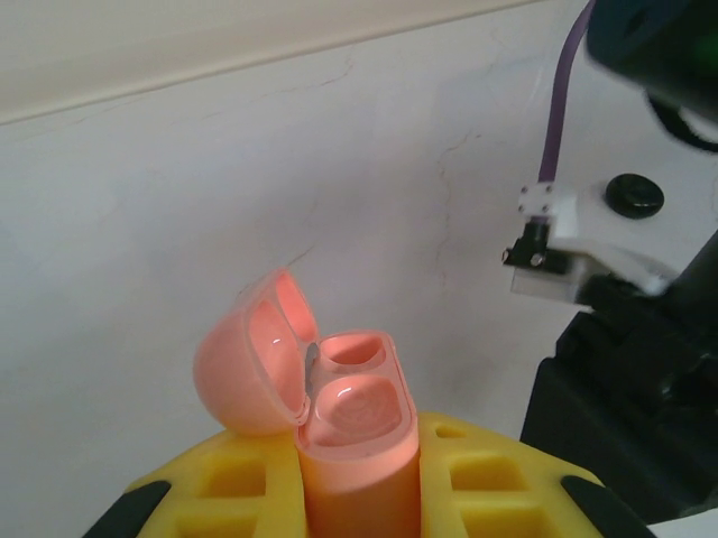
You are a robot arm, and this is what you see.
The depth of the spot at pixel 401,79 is 20.7 in.
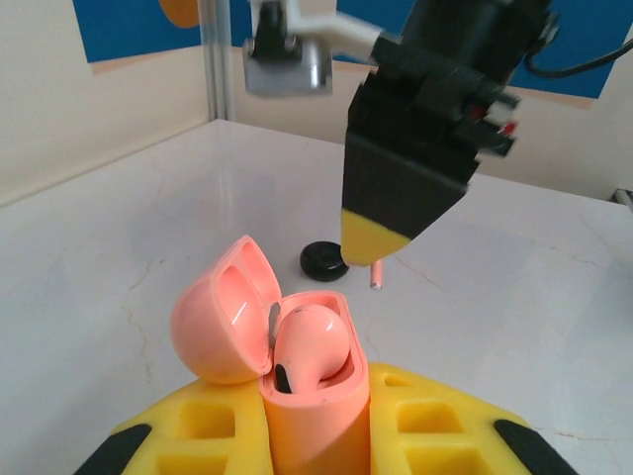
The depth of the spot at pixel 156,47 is 24.9 in.
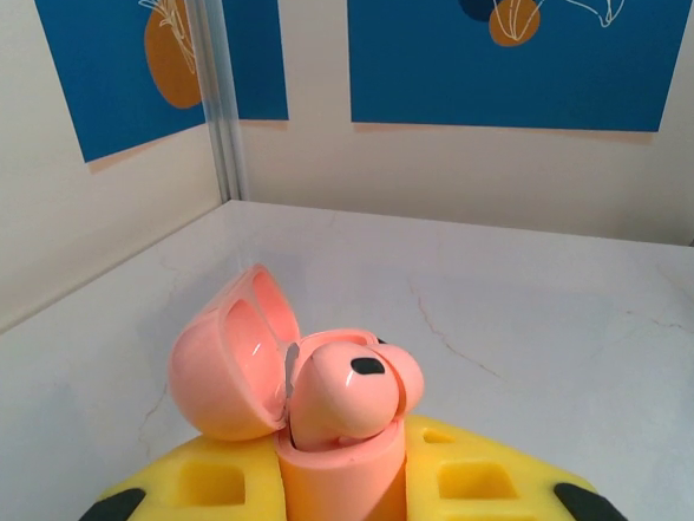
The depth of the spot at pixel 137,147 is 25.8 in.
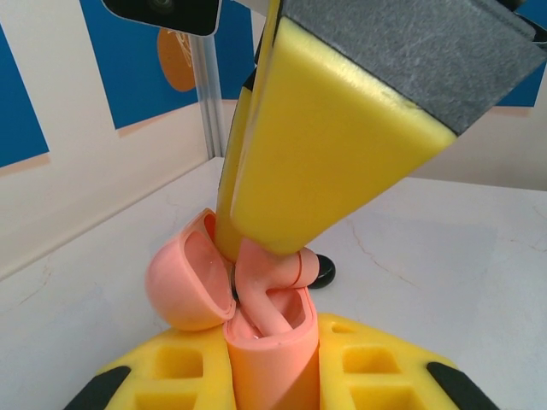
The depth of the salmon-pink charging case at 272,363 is 2.6 in.
